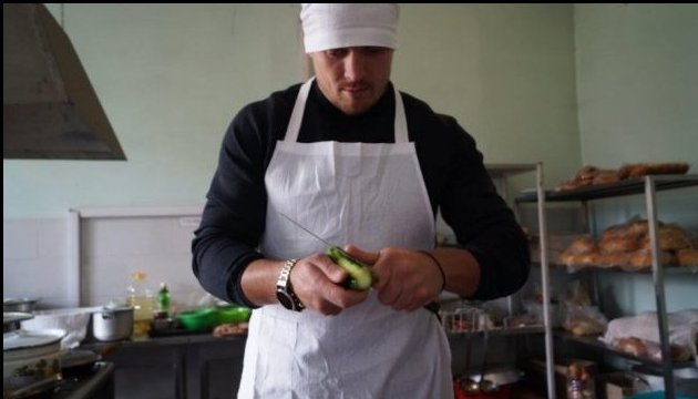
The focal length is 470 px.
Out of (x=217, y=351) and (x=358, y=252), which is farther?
(x=217, y=351)

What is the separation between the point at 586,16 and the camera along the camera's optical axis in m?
2.93

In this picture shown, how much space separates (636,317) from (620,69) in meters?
1.37

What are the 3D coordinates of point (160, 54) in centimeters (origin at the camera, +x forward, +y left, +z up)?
(268, 108, 83)

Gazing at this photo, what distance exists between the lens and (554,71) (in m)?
3.02

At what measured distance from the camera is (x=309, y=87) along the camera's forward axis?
99 cm

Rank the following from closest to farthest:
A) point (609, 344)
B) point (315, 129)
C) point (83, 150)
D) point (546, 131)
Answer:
point (315, 129) < point (83, 150) < point (609, 344) < point (546, 131)

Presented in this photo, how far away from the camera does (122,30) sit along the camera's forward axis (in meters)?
2.66

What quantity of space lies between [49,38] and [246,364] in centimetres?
92

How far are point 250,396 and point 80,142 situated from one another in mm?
1042

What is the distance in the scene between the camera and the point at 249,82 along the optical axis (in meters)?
2.75

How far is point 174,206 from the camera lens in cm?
260

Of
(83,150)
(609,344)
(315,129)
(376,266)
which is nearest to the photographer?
(376,266)

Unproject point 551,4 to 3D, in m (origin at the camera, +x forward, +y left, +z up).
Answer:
(3.05, -1.31, 1.26)

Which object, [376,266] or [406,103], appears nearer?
[376,266]

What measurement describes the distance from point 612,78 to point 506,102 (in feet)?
1.93

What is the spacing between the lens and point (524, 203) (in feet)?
9.44

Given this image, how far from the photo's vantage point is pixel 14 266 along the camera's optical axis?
97.2 inches

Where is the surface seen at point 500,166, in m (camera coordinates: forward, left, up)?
(2.53, -0.81, 0.18)

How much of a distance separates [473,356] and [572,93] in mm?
1774

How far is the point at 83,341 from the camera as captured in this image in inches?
83.4

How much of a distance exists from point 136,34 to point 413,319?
2484mm

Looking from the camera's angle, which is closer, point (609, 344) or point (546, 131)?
point (609, 344)
